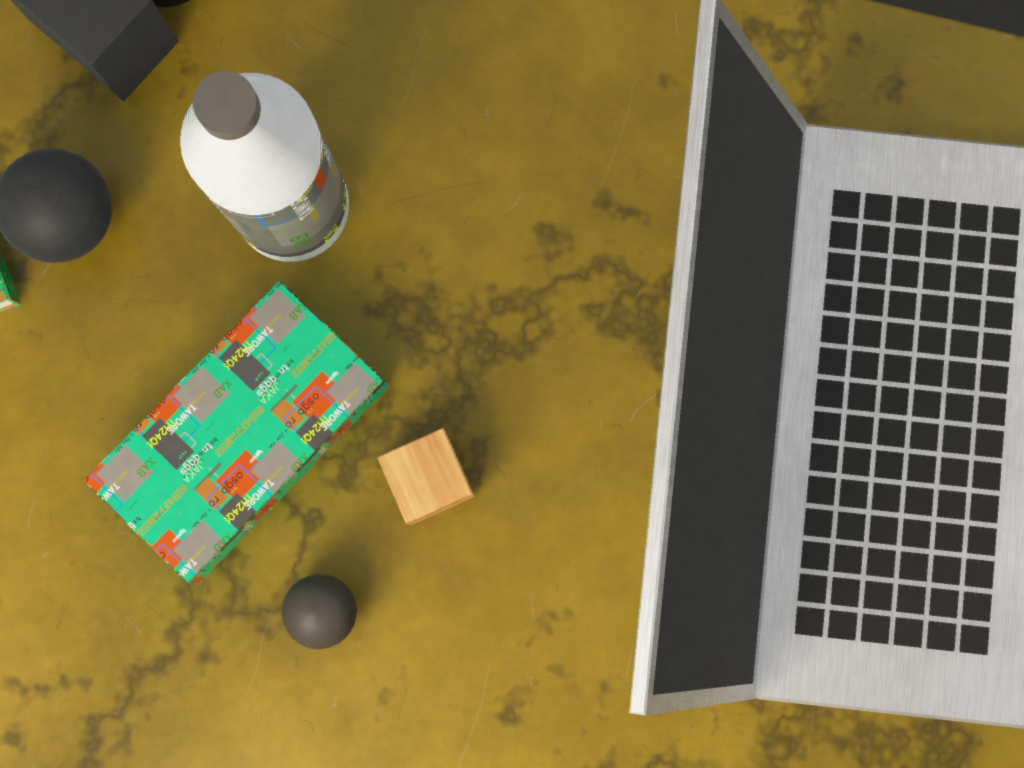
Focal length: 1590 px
**How much is the distance from the ball at (319, 611) to the block at (425, 477), in millimetres? Digits only.**
95

**Depth of the laptop at (836, 415) from the viewer, in millimetres? Digits only.**
929

**how far apart the laptop at (836, 415) and the point at (1014, 219)
I need it in millimetres. Digits only.**
159

**Estimate the real-world distance between the point at (318, 172) and the point at (910, 588). I need it in millimetres. Digits only.**
412

**Tell me how far into the scene the block at (425, 477) sits, measured from the camera. I need it in millimetres. Digits only.**
899

